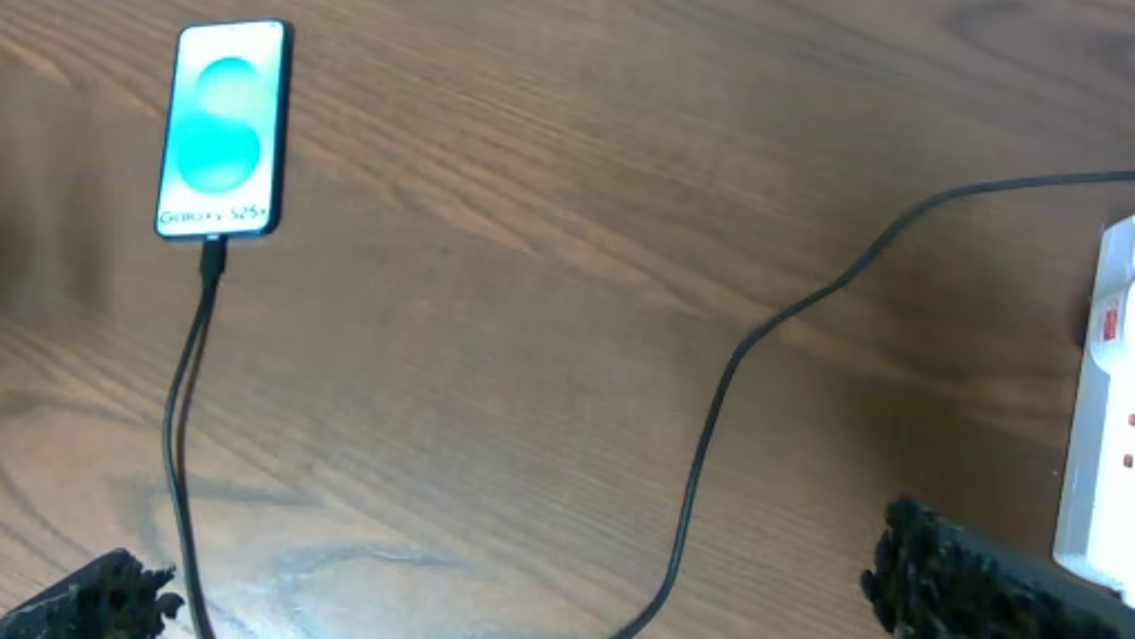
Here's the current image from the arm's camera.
Find the true width of the phone. In cm, please. Tell me briefly.
Answer: Around 7.8 cm, I'd say.
Depth reading at the phone? In cm, please. Tell me briefly.
Answer: Roughly 45.0 cm.
